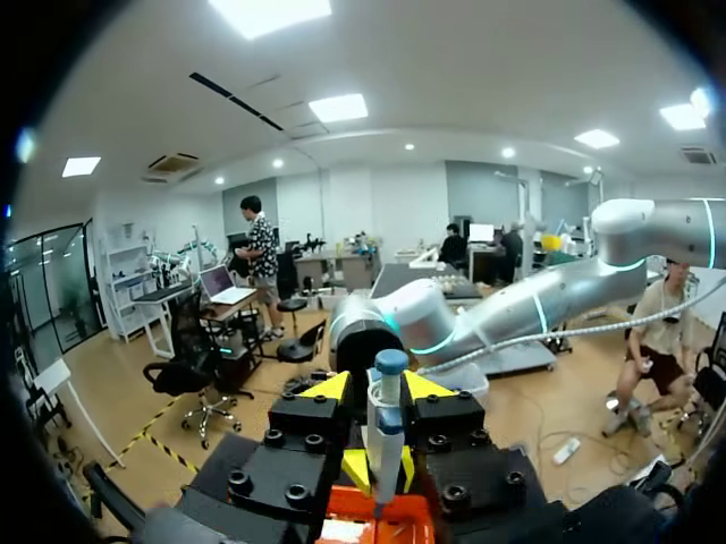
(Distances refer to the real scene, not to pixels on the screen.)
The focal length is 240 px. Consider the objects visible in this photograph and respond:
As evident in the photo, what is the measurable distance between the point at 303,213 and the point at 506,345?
204.13 inches

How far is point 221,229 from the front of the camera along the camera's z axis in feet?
17.077

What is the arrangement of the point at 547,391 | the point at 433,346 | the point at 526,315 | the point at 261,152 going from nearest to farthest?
the point at 526,315 → the point at 433,346 → the point at 547,391 → the point at 261,152

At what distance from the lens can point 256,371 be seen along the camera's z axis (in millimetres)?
1967

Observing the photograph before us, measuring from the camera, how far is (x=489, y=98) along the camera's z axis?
6.025ft

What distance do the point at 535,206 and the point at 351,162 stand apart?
4.256 metres

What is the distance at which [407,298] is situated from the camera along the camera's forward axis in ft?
1.266

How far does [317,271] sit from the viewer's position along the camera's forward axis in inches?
142.42

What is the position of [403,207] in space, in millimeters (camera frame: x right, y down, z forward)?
(581, -1554, 4747)

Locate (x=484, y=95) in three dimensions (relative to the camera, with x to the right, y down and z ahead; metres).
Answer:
(1.190, -2.039, 1.805)

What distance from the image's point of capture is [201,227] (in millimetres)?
4435

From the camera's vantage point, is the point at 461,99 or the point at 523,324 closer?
the point at 523,324

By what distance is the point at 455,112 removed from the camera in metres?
2.371

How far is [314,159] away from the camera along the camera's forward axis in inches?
154.38

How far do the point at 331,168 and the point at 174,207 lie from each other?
351.8 cm

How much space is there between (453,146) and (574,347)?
3.532 metres

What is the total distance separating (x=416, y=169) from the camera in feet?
14.880

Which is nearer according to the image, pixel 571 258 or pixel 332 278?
pixel 571 258

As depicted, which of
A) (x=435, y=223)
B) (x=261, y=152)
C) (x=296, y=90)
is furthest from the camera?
(x=435, y=223)

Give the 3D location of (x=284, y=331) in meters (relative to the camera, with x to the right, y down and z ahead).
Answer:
(-1.096, 0.578, 2.731)

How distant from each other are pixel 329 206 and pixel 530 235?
410.4 centimetres

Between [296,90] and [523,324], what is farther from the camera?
[296,90]

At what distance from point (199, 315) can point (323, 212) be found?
4.021m
